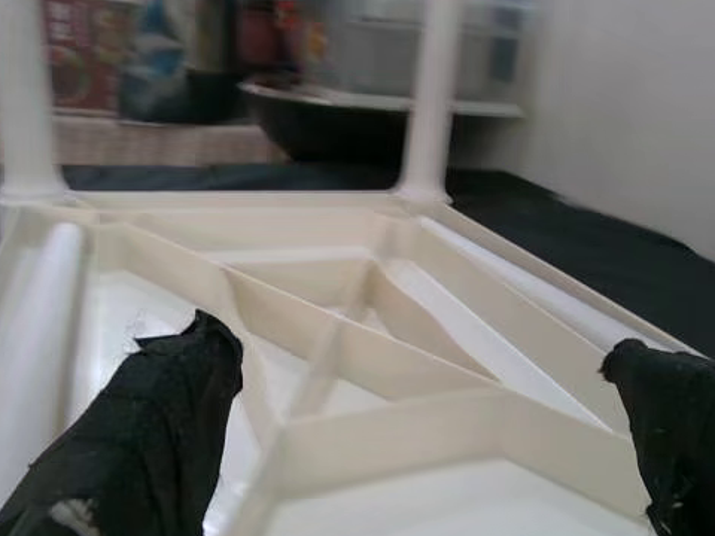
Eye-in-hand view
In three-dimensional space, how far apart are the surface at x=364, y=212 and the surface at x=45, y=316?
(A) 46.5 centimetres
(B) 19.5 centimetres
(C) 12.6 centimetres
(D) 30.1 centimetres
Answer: D
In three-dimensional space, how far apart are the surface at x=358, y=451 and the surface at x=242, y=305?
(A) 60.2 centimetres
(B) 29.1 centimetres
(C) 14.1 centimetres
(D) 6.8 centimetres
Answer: C
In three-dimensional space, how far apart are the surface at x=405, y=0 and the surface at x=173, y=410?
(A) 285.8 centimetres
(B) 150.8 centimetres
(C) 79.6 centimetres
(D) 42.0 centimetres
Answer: C
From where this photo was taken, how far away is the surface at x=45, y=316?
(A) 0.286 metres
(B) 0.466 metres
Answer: A
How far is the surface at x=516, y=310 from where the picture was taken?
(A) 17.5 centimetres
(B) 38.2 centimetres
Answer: B
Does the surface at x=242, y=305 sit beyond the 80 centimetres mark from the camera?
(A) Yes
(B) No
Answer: B
